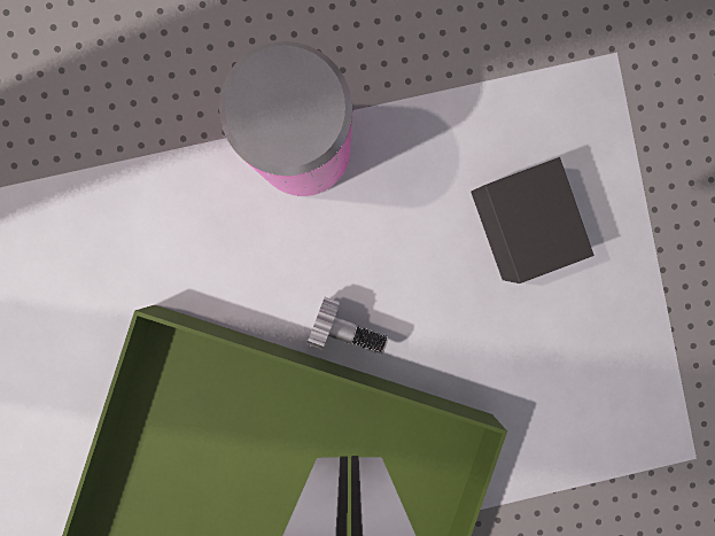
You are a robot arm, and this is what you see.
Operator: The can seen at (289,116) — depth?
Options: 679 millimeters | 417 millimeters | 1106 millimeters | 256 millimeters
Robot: 256 millimeters
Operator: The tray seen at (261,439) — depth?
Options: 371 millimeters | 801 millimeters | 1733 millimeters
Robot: 371 millimeters
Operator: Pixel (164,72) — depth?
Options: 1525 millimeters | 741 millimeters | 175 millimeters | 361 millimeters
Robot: 361 millimeters
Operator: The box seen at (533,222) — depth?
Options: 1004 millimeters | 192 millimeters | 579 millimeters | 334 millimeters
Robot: 334 millimeters
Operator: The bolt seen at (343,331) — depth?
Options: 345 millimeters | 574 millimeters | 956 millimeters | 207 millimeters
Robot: 345 millimeters
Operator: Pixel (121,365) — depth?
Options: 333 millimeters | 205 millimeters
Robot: 333 millimeters
